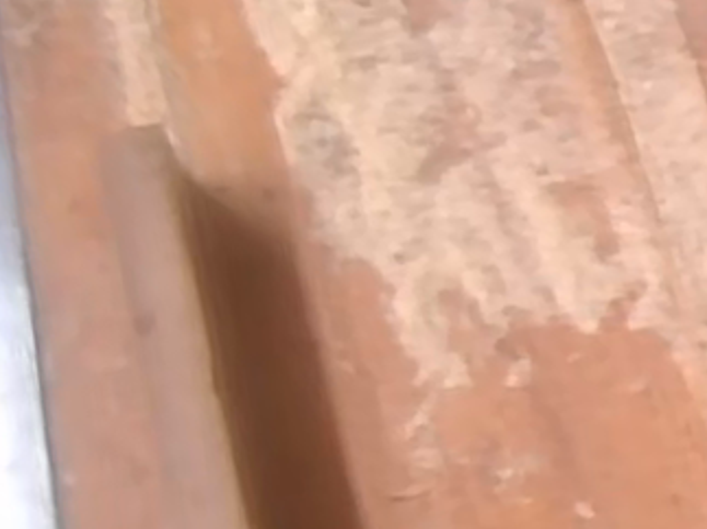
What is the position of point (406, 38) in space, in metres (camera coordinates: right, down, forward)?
(0.019, -0.083, 0.536)

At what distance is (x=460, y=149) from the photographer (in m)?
0.52

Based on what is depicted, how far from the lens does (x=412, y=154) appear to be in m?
0.52

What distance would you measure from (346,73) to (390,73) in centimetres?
1.6

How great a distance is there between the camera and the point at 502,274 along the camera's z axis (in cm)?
50.2

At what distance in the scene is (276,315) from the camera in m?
0.50

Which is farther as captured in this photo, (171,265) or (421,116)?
(421,116)

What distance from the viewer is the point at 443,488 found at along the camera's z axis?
47.8cm

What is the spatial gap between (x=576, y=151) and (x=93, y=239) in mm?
174

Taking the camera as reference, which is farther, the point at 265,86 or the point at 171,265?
the point at 265,86

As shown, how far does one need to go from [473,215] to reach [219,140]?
0.312 feet

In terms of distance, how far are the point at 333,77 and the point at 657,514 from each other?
0.638ft

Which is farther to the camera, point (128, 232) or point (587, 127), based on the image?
point (587, 127)

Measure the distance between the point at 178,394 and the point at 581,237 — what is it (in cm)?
15.6

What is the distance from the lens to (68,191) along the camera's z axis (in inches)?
20.74

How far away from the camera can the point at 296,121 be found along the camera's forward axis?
527mm

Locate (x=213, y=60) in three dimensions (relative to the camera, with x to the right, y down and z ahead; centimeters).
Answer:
(-5.1, -7.5, 54.0)

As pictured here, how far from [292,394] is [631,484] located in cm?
11.7

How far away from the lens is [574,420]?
482 mm

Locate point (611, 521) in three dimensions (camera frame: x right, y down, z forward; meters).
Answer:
(0.085, 0.084, 0.470)

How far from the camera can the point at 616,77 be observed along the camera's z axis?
0.53m
